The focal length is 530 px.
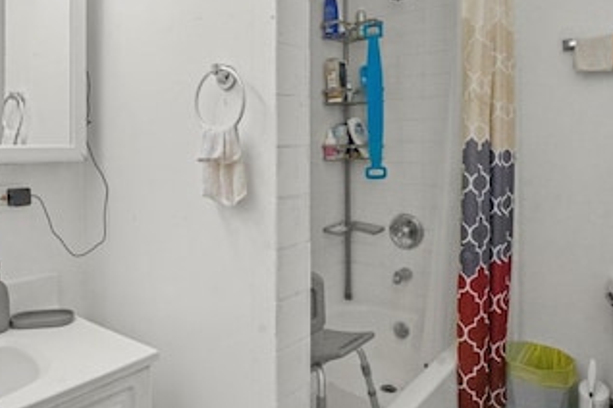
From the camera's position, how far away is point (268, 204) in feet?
3.95

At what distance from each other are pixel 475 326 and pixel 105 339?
145 centimetres

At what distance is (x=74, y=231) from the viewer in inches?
63.0

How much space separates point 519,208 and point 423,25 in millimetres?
936

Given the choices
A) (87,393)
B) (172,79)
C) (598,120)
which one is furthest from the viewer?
(598,120)

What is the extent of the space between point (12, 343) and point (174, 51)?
842mm

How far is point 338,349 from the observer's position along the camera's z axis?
187cm

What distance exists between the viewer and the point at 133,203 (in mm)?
1480

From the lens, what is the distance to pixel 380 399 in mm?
2320

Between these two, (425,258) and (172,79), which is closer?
(172,79)

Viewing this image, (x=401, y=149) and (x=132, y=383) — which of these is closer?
(x=132, y=383)

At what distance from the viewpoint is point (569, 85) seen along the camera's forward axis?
2.27m

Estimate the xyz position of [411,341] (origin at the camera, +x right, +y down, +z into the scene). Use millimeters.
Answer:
(463, 616, 2600)

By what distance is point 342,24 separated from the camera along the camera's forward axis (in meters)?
2.55

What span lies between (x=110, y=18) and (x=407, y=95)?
1.55m

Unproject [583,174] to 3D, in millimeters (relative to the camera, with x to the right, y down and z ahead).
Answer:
(1104, -137, 2293)

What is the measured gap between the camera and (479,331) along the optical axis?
7.30 feet

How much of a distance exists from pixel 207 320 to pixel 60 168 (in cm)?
66

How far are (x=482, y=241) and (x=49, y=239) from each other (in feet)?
5.29

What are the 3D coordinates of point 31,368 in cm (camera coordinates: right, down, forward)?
(-66, 39, 125)

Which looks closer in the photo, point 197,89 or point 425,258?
point 197,89

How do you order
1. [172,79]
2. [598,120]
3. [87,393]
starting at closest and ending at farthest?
[87,393], [172,79], [598,120]

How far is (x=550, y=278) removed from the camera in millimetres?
2418
